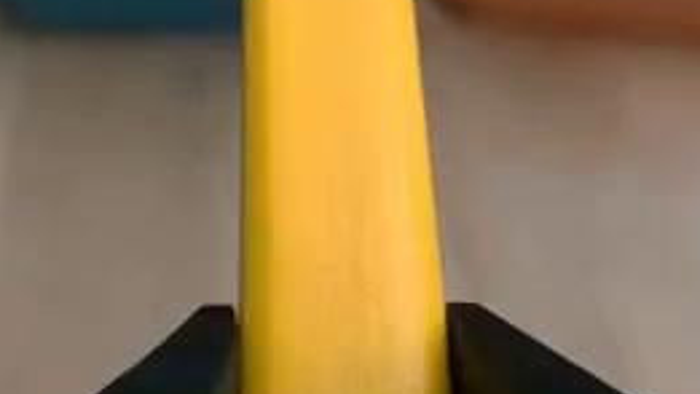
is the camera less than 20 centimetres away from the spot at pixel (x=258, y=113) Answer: yes
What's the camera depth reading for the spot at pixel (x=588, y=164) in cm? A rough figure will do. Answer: 39 centimetres
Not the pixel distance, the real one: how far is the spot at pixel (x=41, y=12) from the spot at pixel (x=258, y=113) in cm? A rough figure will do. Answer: 34 centimetres
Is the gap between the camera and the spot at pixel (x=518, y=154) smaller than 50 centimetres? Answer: yes
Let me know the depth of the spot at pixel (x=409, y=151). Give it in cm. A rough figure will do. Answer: 11 centimetres
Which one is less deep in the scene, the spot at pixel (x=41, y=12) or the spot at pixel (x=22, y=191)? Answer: the spot at pixel (x=22, y=191)
